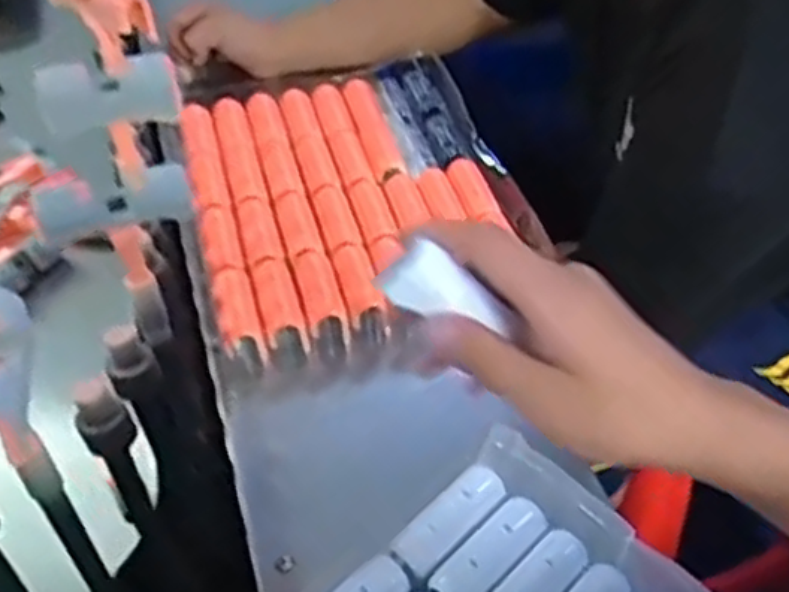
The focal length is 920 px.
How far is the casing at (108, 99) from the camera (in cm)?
55.7
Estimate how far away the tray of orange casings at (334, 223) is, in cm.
84.0
